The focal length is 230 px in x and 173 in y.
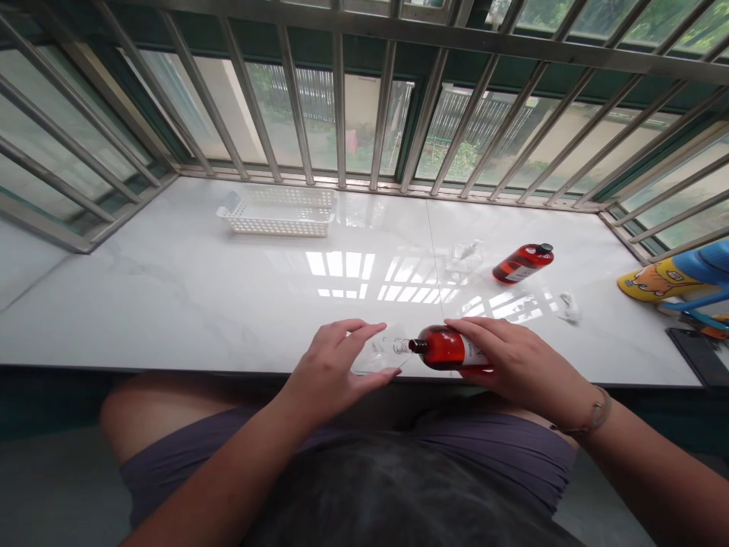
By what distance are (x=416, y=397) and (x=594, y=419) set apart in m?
0.940

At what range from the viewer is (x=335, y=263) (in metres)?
1.272

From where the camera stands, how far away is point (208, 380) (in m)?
0.519

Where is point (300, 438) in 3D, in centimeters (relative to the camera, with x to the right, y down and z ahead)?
(-6.4, 22.0, 24.6)

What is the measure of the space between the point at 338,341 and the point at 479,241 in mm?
396

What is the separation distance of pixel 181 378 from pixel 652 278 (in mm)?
1062

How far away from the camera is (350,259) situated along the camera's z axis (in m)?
1.201

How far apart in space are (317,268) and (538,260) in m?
1.063

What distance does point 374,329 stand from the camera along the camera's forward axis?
0.298 m

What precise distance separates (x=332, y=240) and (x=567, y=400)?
0.927 meters

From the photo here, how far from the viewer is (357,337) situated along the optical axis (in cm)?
28.3

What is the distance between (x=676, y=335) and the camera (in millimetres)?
489

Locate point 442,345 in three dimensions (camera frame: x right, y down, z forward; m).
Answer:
(0.096, 0.116, 0.283)

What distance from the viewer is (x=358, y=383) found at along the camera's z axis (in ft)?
0.910

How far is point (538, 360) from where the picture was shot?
9.42 inches

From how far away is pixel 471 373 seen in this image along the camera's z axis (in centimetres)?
29.9

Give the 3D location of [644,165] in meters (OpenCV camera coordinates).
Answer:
(0.835, -0.426, 0.634)
